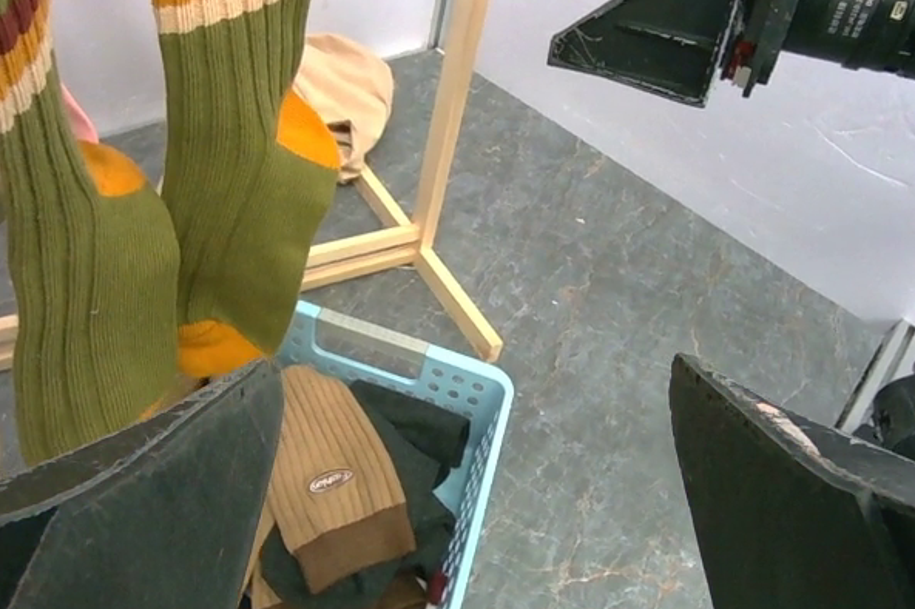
- the tan ribbed sock approach depth from the fingertips: 94 millimetres
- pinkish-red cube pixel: No pinkish-red cube in view
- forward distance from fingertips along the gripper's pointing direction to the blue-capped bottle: Not found
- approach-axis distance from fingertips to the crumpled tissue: Not in this picture
